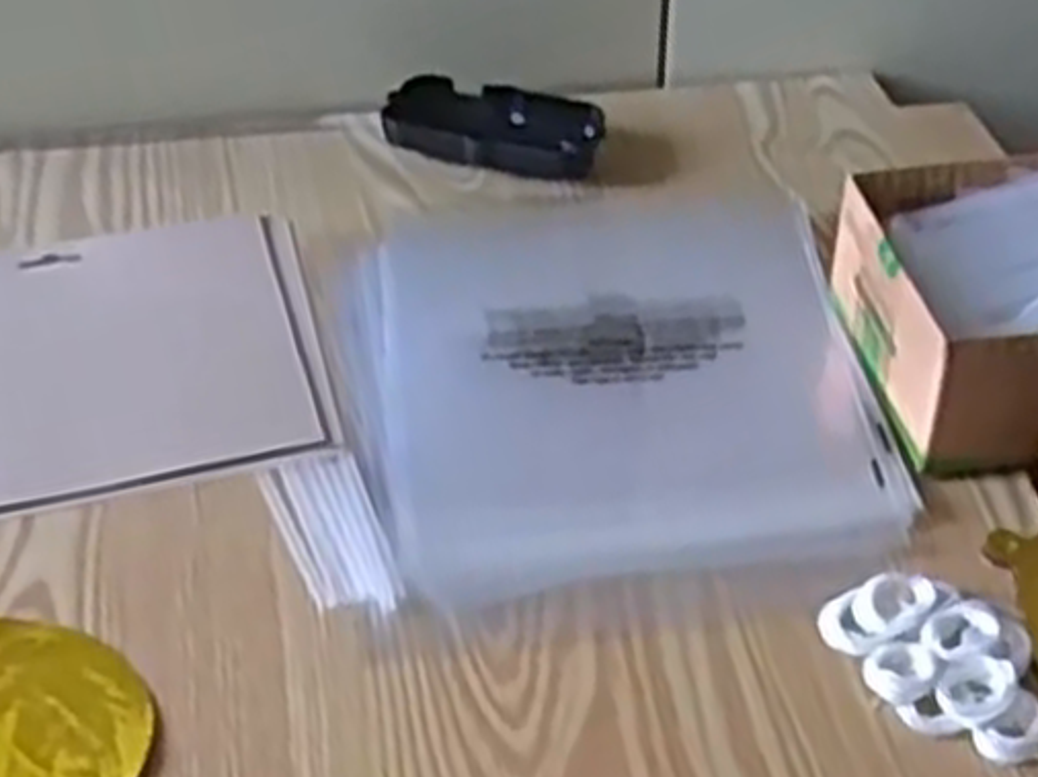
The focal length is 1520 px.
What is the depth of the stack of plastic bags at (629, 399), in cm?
67.1
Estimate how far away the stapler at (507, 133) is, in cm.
77.7
